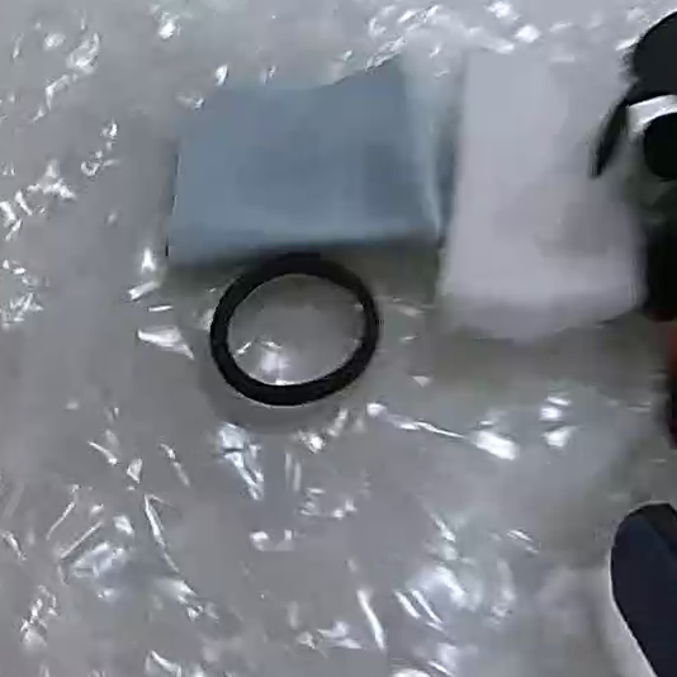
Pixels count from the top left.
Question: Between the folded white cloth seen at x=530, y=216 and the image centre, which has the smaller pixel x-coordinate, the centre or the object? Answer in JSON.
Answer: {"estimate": "the centre"}

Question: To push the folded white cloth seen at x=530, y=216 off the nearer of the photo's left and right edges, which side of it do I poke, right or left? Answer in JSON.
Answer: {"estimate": "left"}

